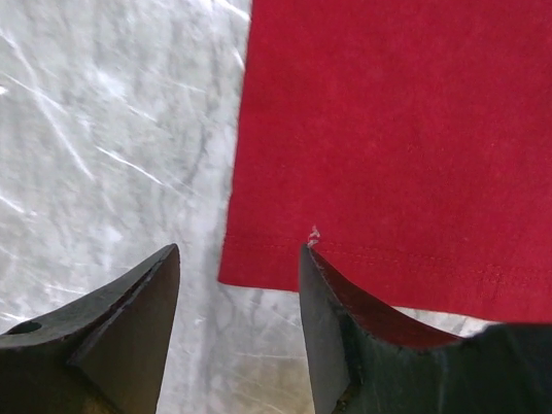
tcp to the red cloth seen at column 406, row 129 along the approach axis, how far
43 mm
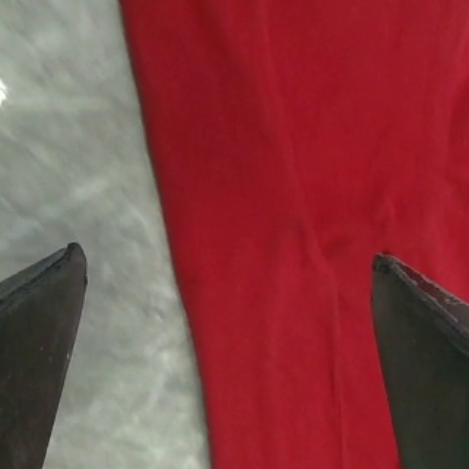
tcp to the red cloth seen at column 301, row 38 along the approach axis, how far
211 mm
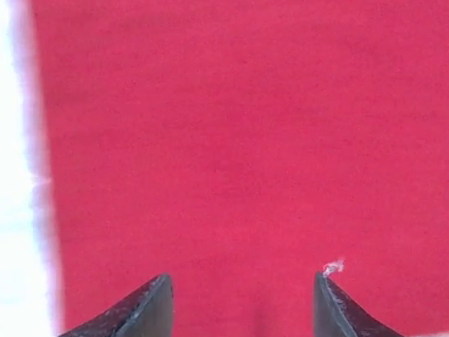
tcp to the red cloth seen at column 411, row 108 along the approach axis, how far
142 mm
